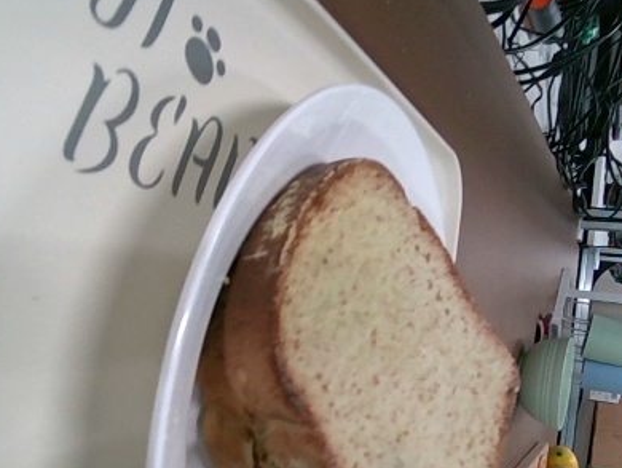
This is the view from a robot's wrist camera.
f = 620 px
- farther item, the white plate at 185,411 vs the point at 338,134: the point at 338,134
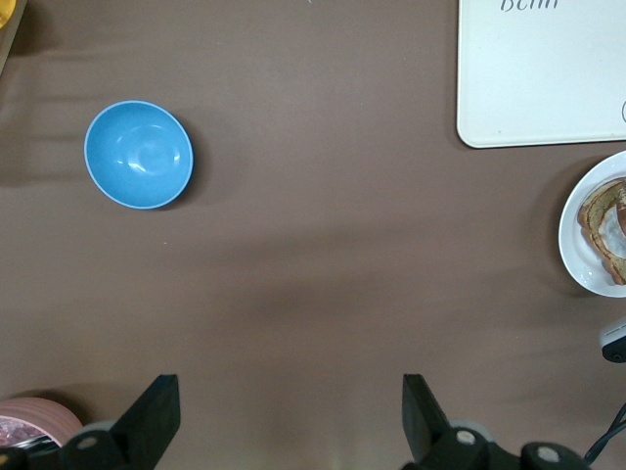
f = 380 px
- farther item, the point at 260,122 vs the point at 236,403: the point at 236,403
